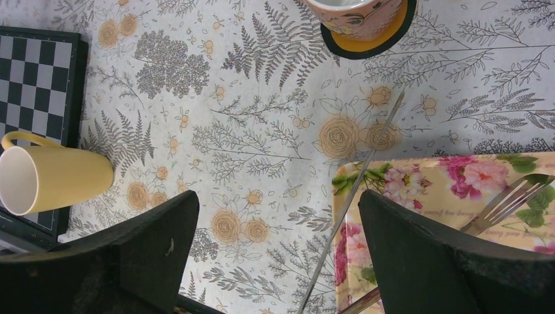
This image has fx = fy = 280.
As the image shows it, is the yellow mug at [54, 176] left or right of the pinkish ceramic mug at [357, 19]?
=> Left.
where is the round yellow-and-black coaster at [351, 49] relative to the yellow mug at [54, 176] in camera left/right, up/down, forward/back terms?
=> Right by 33.6 centimetres, up by 13.0 centimetres and back by 4.6 centimetres.
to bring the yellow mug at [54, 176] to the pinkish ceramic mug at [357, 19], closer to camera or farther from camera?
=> Closer.
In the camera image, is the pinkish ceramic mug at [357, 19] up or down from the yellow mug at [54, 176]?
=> Up.
